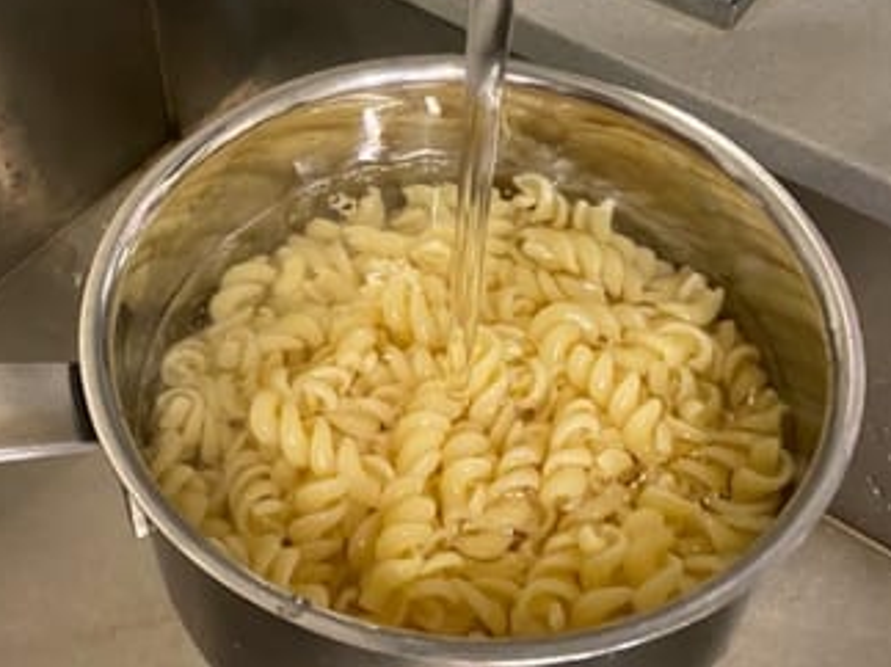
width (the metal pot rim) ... 7.3 inches
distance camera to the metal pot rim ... 18.8 inches
